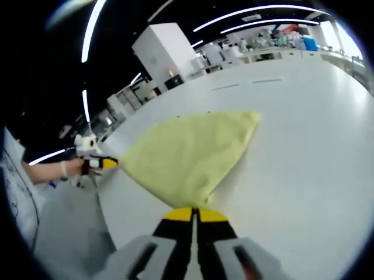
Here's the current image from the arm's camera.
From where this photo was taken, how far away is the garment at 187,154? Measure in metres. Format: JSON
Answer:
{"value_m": 0.203}
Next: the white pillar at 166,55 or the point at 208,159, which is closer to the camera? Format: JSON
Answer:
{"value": "point at 208,159"}
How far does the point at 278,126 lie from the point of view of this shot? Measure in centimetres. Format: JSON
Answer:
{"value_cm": 16.2}
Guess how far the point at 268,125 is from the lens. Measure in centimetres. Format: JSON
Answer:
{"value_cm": 17.4}
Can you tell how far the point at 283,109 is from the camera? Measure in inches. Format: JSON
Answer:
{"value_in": 7.2}
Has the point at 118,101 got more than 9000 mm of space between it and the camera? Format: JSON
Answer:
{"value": false}
